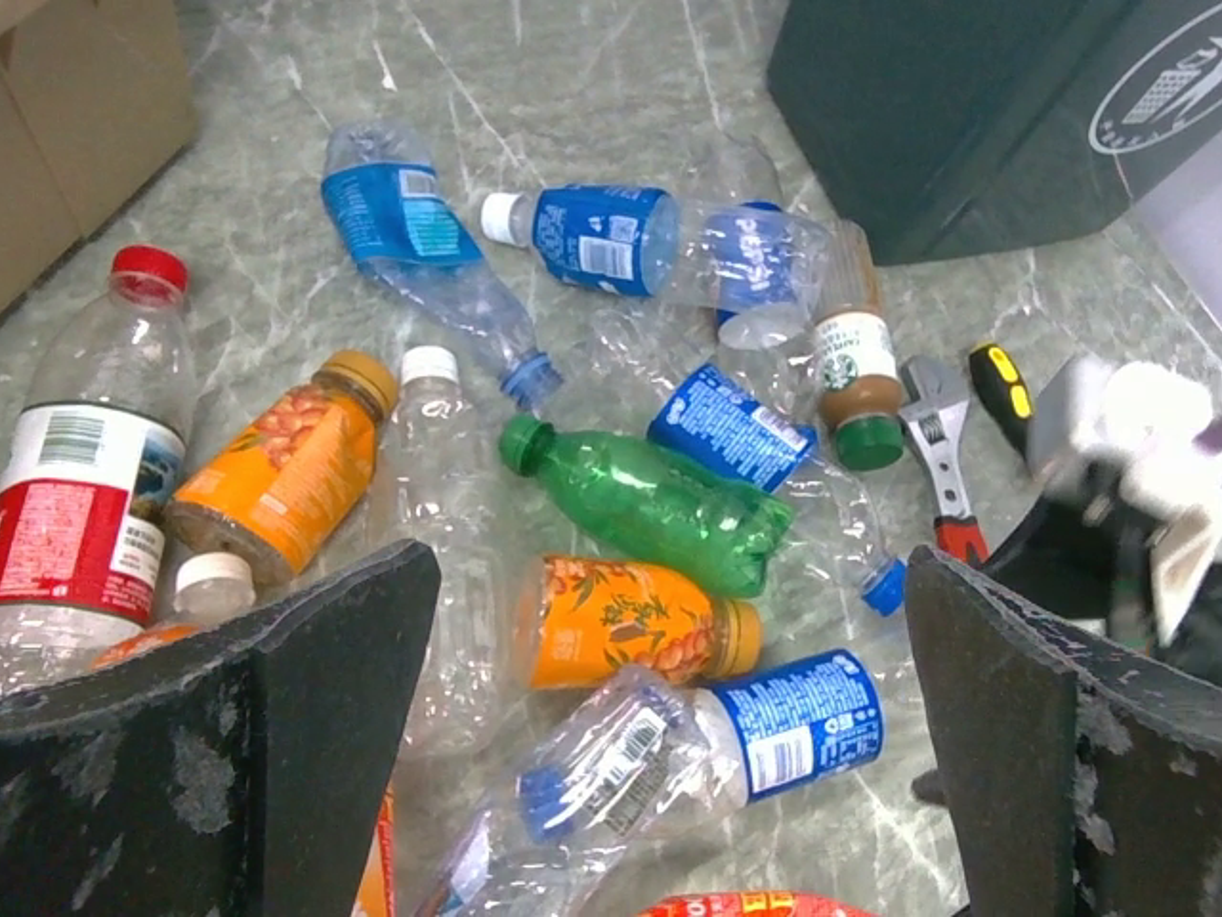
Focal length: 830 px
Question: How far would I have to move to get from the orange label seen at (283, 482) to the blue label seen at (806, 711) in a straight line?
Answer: roughly 259 millimeters

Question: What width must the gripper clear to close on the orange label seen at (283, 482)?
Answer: My estimate is 57 millimeters.

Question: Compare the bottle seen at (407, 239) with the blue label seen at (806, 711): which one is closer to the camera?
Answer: Closer: the blue label

